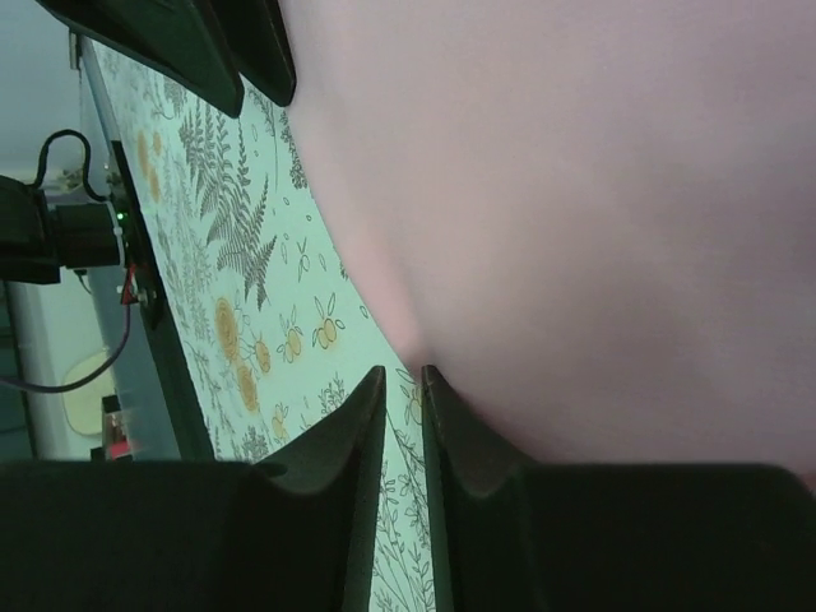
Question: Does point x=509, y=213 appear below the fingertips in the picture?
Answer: No.

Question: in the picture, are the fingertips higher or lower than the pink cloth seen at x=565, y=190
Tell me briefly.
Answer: In the picture, the fingertips appear lower than the pink cloth seen at x=565, y=190.

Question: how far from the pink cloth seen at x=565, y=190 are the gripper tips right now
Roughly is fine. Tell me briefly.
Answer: Close to 71 mm.

